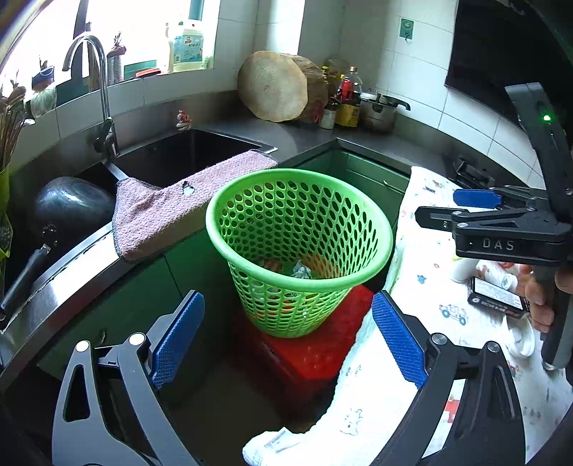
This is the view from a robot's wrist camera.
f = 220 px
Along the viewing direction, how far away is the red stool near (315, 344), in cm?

40.1

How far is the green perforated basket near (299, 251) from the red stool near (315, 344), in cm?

21.2

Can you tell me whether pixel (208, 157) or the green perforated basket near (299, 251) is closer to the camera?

green perforated basket near (299, 251)

